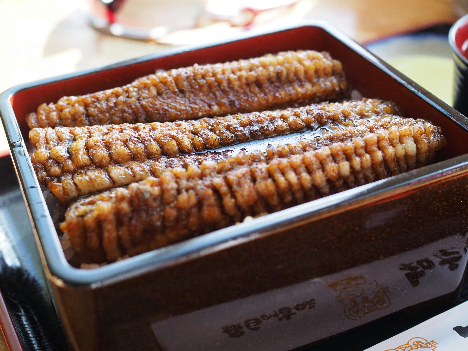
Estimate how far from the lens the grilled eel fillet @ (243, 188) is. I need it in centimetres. 21.8 centimeters
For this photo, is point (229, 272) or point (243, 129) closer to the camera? point (229, 272)
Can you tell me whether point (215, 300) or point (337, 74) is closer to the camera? point (215, 300)
